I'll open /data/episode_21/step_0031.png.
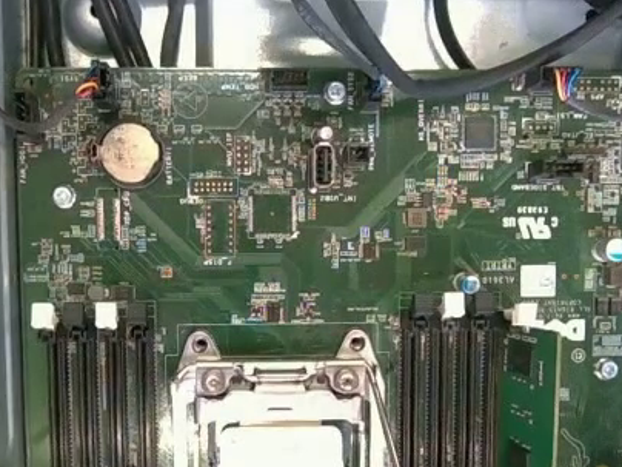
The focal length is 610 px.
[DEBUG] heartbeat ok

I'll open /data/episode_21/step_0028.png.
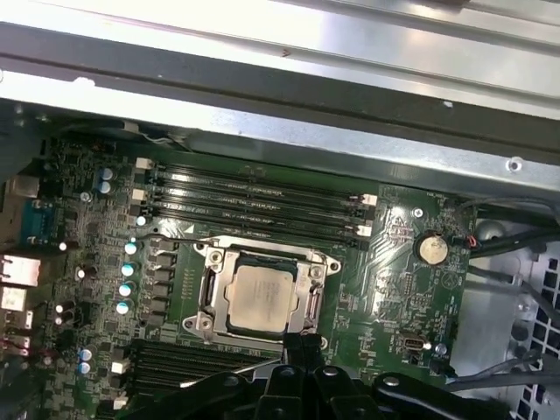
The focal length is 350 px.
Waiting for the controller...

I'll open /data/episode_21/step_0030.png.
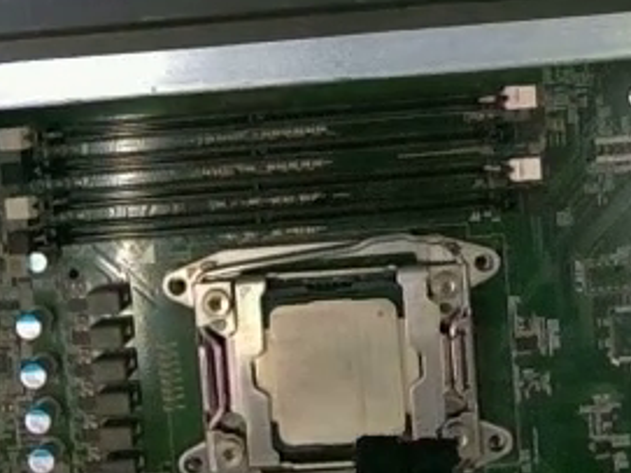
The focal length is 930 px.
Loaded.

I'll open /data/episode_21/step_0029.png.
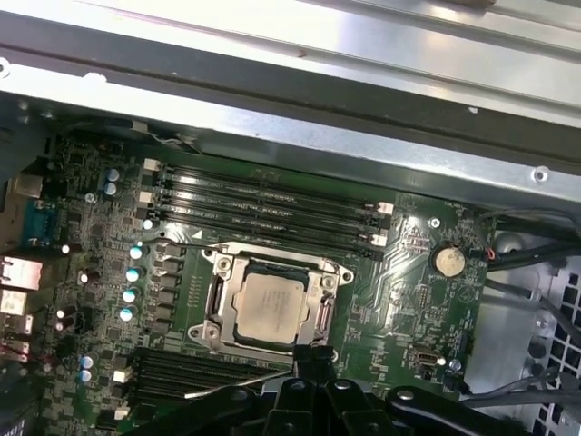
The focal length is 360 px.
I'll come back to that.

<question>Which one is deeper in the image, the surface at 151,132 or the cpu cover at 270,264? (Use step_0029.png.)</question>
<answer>the cpu cover at 270,264</answer>
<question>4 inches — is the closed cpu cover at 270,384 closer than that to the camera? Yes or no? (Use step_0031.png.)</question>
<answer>no</answer>
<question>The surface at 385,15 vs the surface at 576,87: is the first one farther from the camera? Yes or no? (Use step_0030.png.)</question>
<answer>no</answer>
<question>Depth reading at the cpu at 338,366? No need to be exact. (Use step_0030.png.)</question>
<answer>11 inches</answer>
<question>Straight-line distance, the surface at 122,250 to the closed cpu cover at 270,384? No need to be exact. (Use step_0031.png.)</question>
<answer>3 inches</answer>
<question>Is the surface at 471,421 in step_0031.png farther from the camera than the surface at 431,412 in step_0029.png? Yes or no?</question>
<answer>yes</answer>
